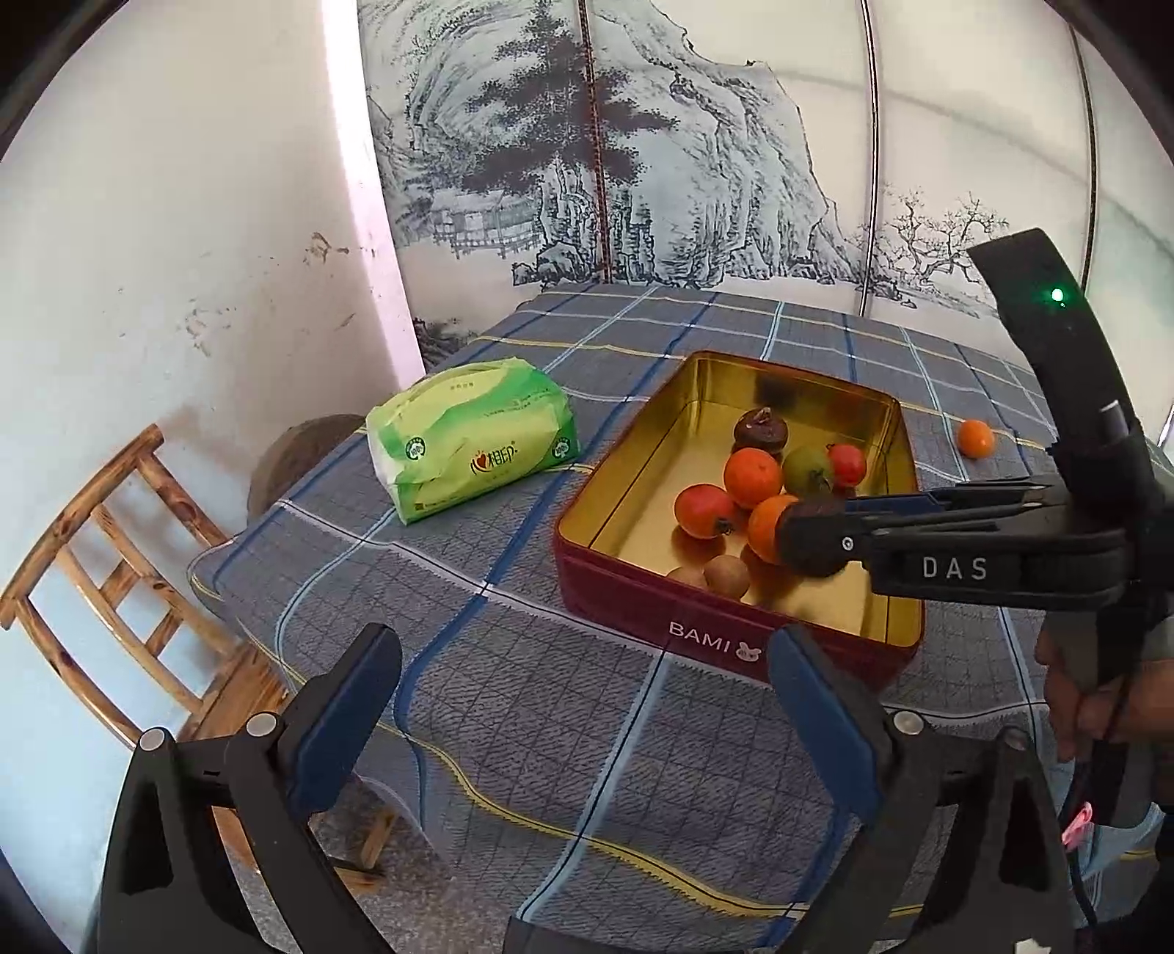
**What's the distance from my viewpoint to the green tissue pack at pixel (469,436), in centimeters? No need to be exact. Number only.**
28

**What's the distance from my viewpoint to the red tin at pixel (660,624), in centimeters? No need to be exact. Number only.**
20

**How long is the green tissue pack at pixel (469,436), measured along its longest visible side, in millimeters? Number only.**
140

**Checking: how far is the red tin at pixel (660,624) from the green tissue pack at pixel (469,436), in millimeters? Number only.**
166

